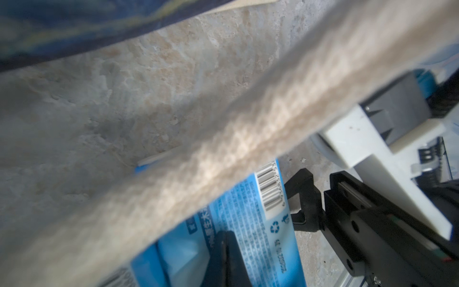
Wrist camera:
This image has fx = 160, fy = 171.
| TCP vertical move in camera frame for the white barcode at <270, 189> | up |
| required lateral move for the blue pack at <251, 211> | right |
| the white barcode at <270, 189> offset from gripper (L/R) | 1.1 in right |
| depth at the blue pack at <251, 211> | 3.9 in |
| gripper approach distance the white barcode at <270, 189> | 0.7 in |
